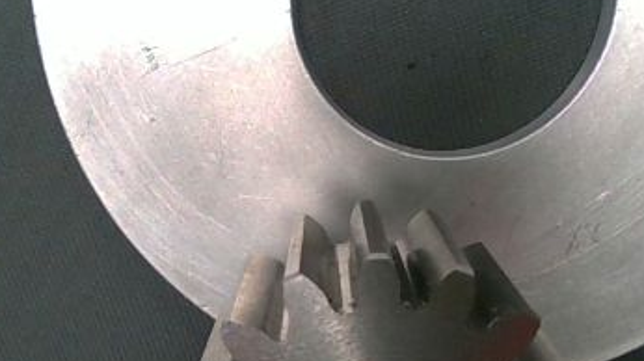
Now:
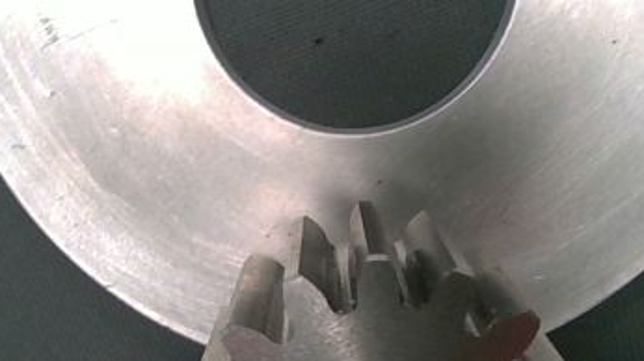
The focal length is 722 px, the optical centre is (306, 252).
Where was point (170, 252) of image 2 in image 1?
hidden
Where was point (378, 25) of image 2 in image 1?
[471, 49]
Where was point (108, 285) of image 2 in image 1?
[202, 305]
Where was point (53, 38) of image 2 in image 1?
[154, 65]
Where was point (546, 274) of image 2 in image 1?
[635, 292]
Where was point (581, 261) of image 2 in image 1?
out of view
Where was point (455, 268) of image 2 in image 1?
on the gripper
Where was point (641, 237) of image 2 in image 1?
out of view
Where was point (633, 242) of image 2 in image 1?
out of view
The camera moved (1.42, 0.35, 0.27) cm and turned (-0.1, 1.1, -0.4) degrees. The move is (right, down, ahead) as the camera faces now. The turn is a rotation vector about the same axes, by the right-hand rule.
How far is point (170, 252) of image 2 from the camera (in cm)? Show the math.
Match in image 1: hidden, so can't triangulate
Depth by eye ≈ 13.0 cm
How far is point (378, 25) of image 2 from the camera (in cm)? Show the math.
Match in image 1: (471, 49)
Lens distortion: small
Without the rotation = (471, 49) rotated by (0.1, -1.1, 0.4) degrees = (458, 50)
Disparity in x = 458 - 378 = 80 px
Pixels from centre = 458 - 306 = 152 px
Depth = (focal length · move right - pixels from centre · move ahead) / disparity = (722 · 1.42 - 152 · 0.27) / 80 = (1025.24 - 41.04) / 80 = 984.2 / 80 = 12.3 cm
